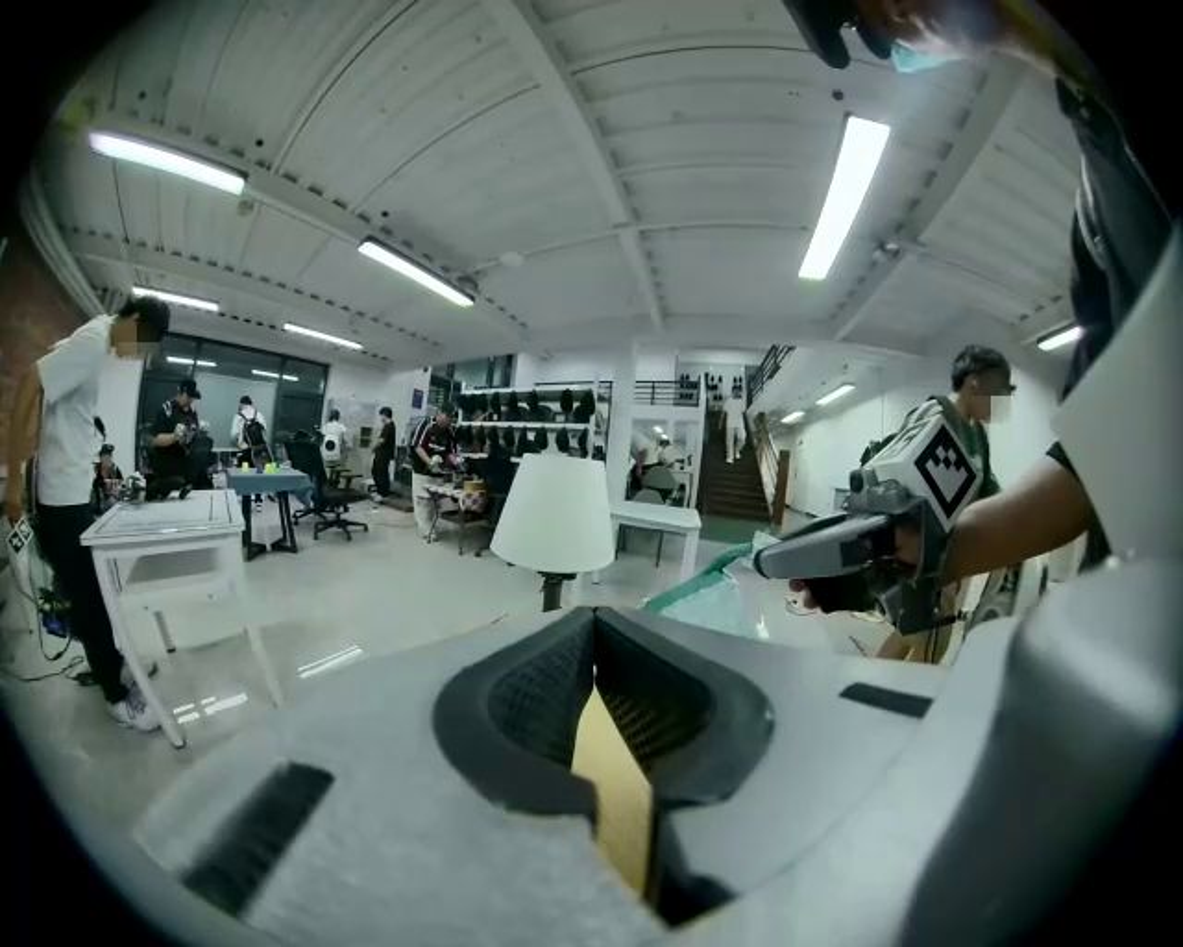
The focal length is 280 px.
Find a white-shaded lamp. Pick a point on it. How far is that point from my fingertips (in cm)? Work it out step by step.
Where the fingertips would meet: pixel (610, 600), depth: about 11.0 cm
White-shaded lamp: pixel (557, 520), depth: about 40.4 cm
Ahead = object depth - fingertip depth = 40.4 - 11.0 = 29.4 cm
Right of the fingertips: about -5.8 cm
Down from the fingertips: about 1.9 cm
Total distance = sqrt(ahead^2 + right^2 + down^2) = sqrt(29.4^2 + (-5.8)^2 + 1.9^2) = 30.0 cm
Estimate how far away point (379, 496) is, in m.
4.22
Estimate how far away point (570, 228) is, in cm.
185.3
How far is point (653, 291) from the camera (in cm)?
247.7
